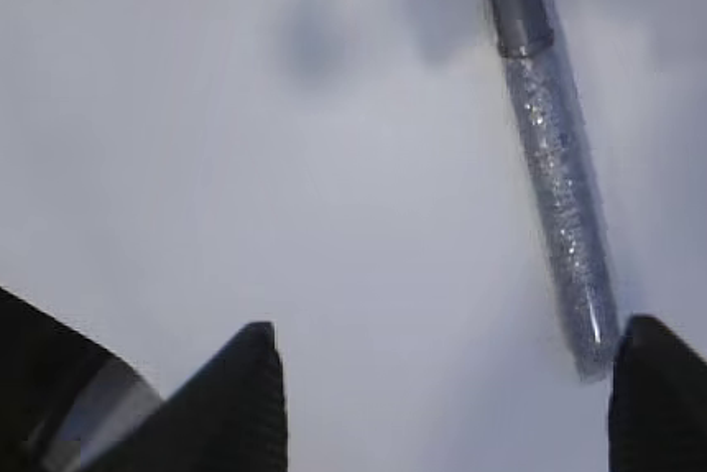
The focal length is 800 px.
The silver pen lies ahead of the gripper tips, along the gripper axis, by 83 mm.
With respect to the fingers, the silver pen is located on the right.
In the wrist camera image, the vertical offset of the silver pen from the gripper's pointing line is 3 mm up.
